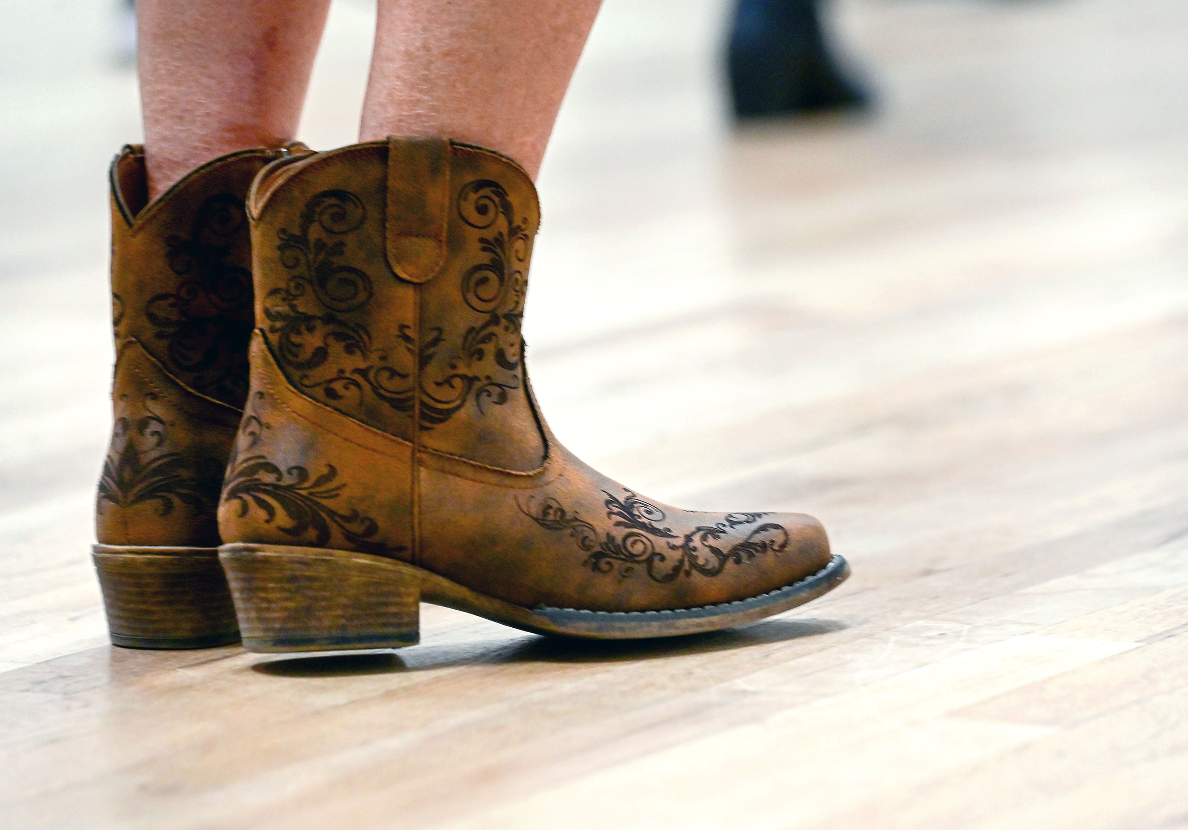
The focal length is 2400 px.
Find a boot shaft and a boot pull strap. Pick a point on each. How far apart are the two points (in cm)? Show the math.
Boot shaft: pixel (177, 349), depth: about 114.0 cm
Boot pull strap: pixel (417, 207), depth: about 106.8 cm
Difference across the image: about 13.4 cm
Depth difference = 114.0 - 106.8 = 7.2 cm
Distance = sqrt(difference across the image^2 + depth difference^2) = sqrt(13.4^2 + 7.2^2) = 15.2 cm
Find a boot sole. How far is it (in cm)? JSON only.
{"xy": [399, 587], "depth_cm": 108.3}
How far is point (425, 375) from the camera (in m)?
1.09
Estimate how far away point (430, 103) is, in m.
1.07
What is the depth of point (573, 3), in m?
1.08
